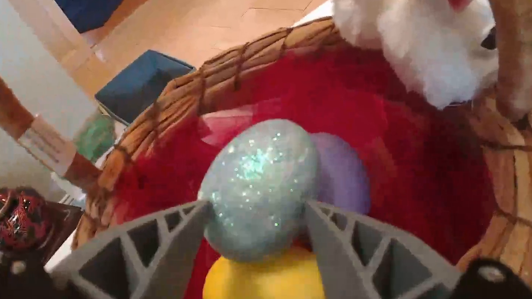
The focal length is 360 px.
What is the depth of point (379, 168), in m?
0.176
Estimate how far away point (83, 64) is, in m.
2.646
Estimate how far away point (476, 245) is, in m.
0.126
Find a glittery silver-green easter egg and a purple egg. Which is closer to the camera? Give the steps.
Glittery silver-green easter egg: pixel (258, 184), depth ≈ 12.1 cm
Purple egg: pixel (341, 178), depth ≈ 14.2 cm
Depths: 12.1 < 14.2
Closer to the camera: glittery silver-green easter egg
